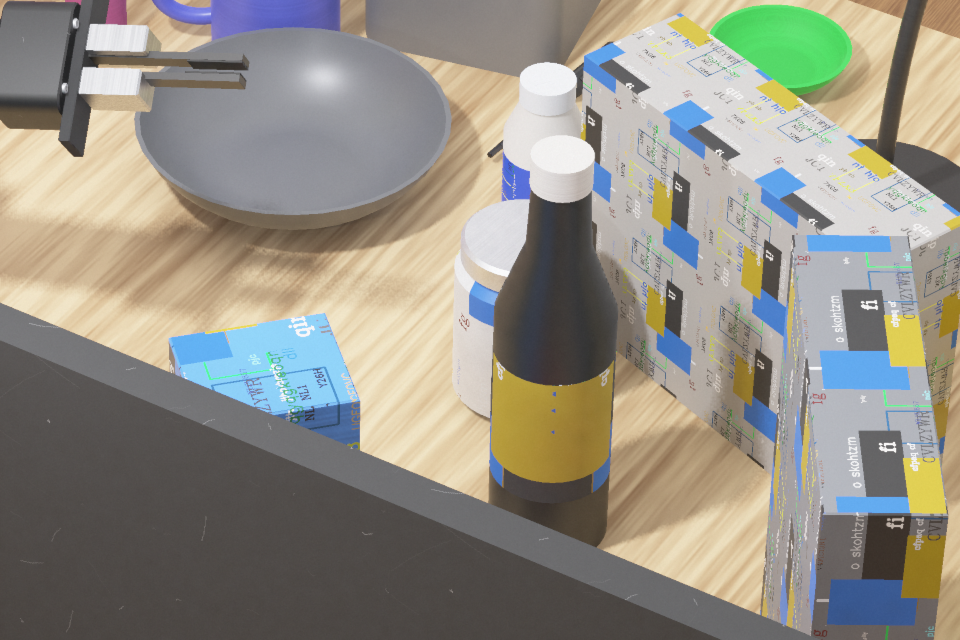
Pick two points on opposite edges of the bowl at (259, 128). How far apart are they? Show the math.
Physical size ≈ 17.2 cm
Edge pixels: (135, 128), (450, 128)
Size in the image = 450 - 135 = 315 px
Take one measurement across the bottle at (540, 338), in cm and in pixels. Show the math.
Physical size ≈ 5.9 cm
Edge pixels: (493, 337), (616, 342)
Size in the image = √((616 - 493)² + (342 - 337)²) = 123 px
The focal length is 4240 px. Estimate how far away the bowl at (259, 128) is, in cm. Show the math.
Depth = focal length × physical size / size in the image = 4240 × 17.2 / 315 = 231.5 cm
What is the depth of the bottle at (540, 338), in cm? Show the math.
Depth = focal length × physical size / size in the image = 4240 × 5.9 / 123 = 203.4 cm
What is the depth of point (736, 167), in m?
2.082
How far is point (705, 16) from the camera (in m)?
2.481
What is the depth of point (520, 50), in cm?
241.7
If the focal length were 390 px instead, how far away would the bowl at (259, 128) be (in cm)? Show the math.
Depth = focal length × physical size / size in the image = 390 × 17.2 / 315 = 21.3 cm
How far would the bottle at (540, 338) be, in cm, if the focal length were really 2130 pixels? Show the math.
Depth = focal length × physical size / size in the image = 2130 × 5.9 / 123 = 102.2 cm
